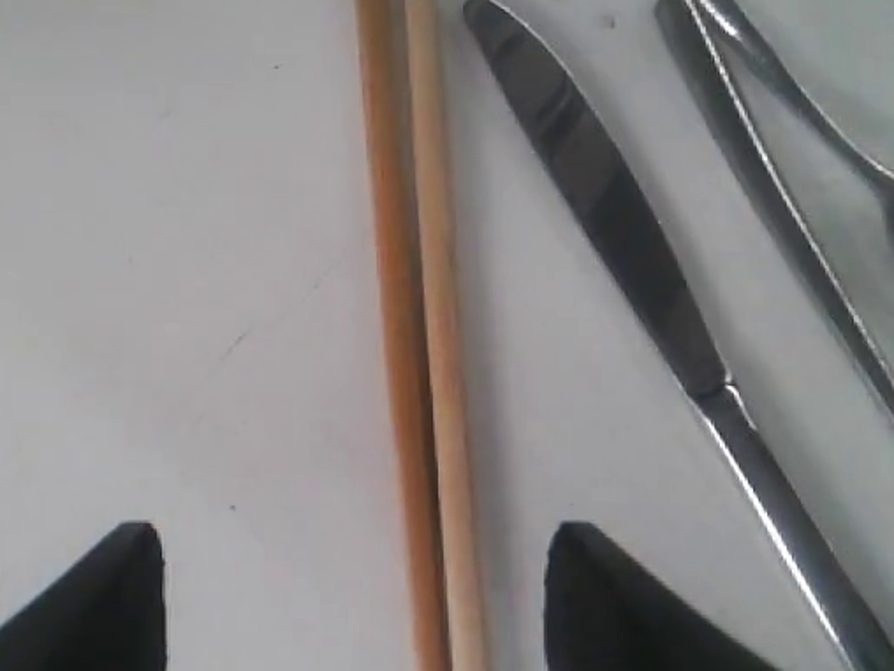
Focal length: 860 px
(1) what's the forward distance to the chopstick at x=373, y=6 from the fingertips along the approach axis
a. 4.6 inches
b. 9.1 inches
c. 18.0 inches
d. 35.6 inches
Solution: a
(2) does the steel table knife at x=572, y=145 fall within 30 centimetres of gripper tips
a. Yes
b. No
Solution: a
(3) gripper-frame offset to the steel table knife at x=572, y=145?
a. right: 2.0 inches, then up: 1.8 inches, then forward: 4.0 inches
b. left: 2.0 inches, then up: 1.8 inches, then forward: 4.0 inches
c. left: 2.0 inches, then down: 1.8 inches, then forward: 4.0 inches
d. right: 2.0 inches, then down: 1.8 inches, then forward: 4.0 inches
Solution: a
